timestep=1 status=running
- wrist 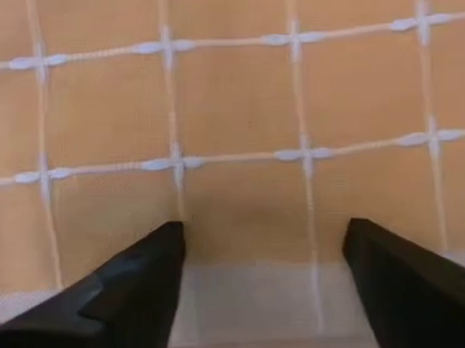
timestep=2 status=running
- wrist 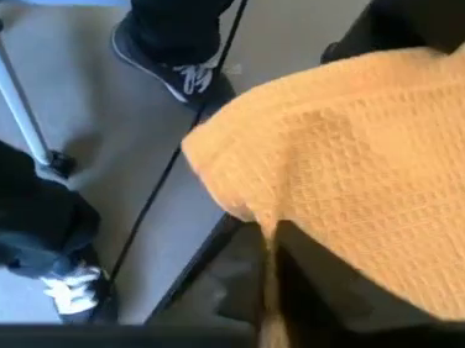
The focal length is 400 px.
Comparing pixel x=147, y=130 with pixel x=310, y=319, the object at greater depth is pixel x=147, y=130.
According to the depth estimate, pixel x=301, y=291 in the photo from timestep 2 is 8.0 centimetres from the camera.
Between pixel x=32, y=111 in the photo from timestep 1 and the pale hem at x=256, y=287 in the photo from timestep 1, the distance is 7.7 centimetres.
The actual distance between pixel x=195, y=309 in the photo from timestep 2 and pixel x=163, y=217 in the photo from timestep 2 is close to 71.2 centimetres.
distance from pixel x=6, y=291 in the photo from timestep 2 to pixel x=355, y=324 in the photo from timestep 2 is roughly 79.4 centimetres
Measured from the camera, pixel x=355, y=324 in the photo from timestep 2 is 5.8 centimetres away.
